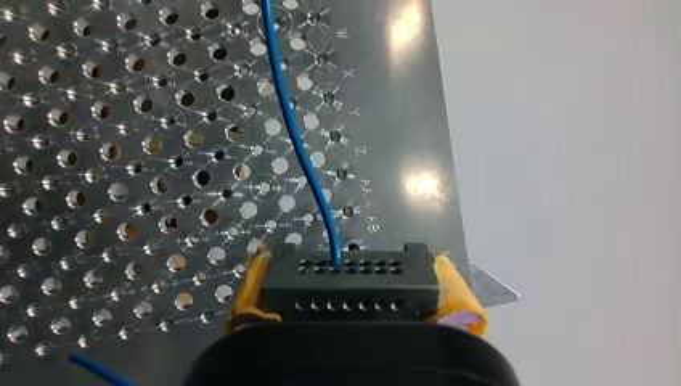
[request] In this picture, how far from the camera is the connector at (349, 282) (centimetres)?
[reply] 10.7
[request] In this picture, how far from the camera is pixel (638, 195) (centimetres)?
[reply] 29.5
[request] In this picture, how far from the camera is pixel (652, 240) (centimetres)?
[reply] 29.8
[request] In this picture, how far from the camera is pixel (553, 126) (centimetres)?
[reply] 28.4
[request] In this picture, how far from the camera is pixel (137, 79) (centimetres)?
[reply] 23.6
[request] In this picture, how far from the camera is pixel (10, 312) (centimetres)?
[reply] 23.5
